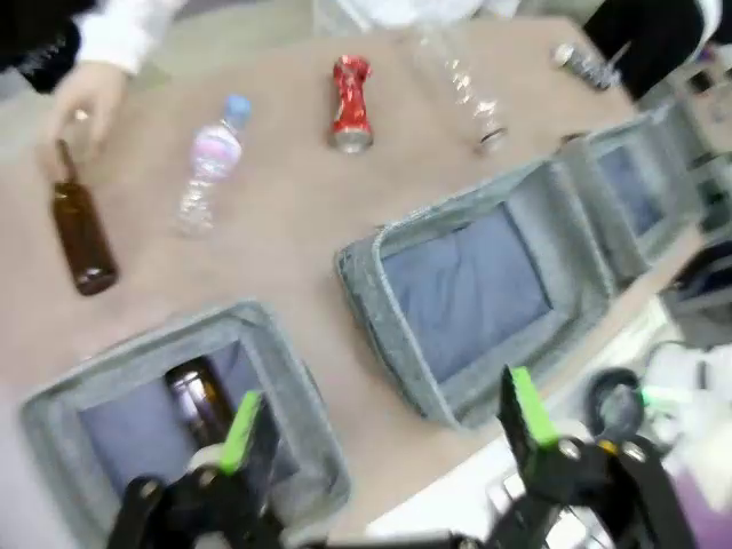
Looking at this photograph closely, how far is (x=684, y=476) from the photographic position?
64.0cm

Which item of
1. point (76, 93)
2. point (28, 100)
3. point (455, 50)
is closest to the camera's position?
point (76, 93)

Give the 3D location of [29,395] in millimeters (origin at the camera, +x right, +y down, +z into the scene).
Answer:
(-304, 103, 276)

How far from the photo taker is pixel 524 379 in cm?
12.6

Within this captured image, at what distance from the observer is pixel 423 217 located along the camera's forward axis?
0.398 metres

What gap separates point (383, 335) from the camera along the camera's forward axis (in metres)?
0.405

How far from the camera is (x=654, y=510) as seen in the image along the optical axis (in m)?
0.065

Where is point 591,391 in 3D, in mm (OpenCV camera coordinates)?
(429, 211, 690)

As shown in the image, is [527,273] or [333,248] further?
[527,273]

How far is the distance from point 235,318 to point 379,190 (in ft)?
0.775

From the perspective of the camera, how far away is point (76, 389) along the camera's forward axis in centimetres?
35.0

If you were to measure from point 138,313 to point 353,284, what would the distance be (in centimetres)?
23.7

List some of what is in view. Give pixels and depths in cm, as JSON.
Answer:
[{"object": "shiny red crushed metal can", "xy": [351, 103], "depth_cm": 48.0}, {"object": "smooth pinkish-brown tabletop", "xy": [286, 217], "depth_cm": 47.3}, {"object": "black-and-silver crushed can", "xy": [581, 63], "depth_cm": 65.4}]

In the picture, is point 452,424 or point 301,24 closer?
point 452,424

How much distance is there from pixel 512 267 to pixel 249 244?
338 mm

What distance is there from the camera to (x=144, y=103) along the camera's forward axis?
1.491ft

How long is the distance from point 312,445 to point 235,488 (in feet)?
1.114

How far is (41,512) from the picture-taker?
0.314 m
